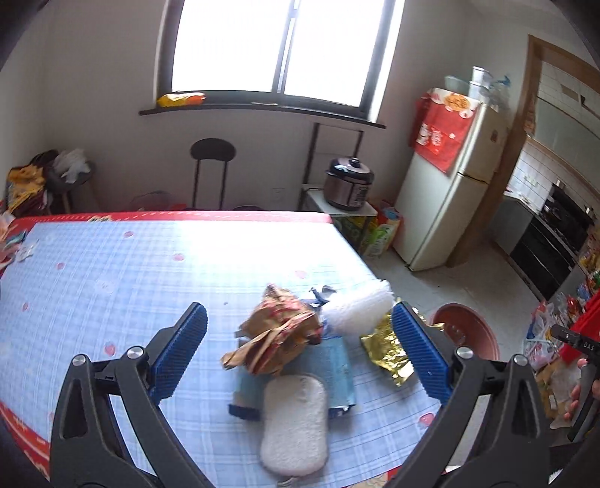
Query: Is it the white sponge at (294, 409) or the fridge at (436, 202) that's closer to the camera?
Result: The white sponge.
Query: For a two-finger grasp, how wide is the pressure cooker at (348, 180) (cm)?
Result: 25.9 centimeters.
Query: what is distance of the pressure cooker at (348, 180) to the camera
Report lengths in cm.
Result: 122.0 centimeters.
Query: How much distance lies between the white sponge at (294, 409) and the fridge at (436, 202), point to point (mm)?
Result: 1562 millimeters.
